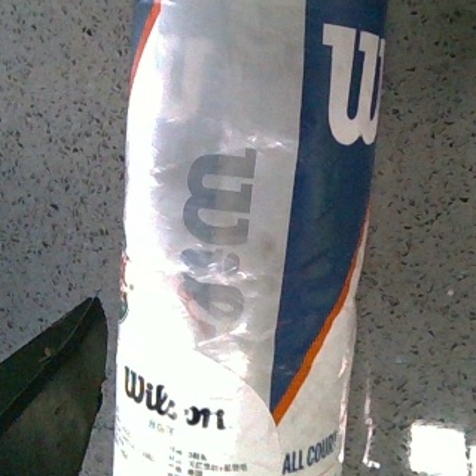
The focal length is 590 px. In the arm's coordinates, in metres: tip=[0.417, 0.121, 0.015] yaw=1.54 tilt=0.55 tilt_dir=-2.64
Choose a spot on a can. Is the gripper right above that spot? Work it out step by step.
Can: pixel (258, 37)
Where the gripper would land: (409, 236)
Gap right in the image ≈ -0.027 m
Gap up in the image ≈ 0.054 m
Image right, in the arm's axes = (cos(yaw), sin(yaw)) = (cos(1.54), sin(1.54)) = (0.031, 1.000)
Image up, in the arm's axes = (-sin(yaw), cos(yaw)) = (-1.000, 0.031)
Move = gap right · image right + gap up · image up = -0.027 · (0.031, 1.000) + 0.054 · (-1.000, 0.031) = (-0.055, -0.025) m
Goal = tip + move = (0.417, 0.121) + (-0.055, -0.025) = (0.362, 0.096) m
Distance to move = √((-0.055)² + (-0.025)²) = 0.060 m
Lined up (within 0.02 m)? 0.060 ≥ 0.02, so no
